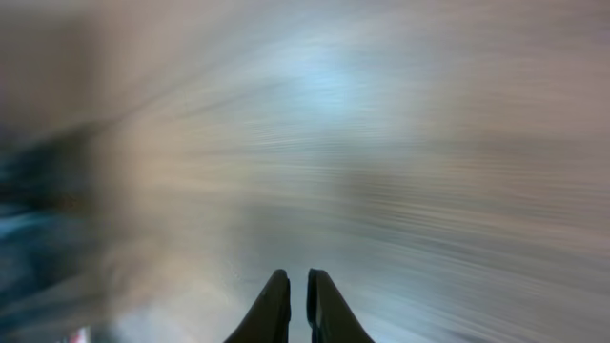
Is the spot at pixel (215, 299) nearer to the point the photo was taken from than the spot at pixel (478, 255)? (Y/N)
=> N
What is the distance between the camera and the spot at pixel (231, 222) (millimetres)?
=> 347
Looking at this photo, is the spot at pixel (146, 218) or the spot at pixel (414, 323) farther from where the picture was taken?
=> spot at pixel (146, 218)
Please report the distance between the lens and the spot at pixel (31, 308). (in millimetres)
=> 732
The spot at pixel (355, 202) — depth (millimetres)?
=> 233
